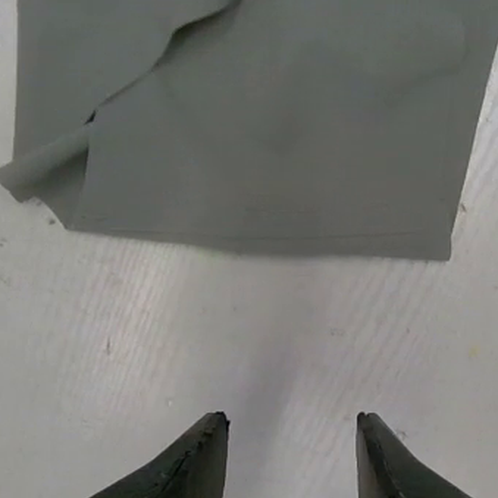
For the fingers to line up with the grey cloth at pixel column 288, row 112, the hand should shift 3 mm to the left.
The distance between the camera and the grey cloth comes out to 187 mm.
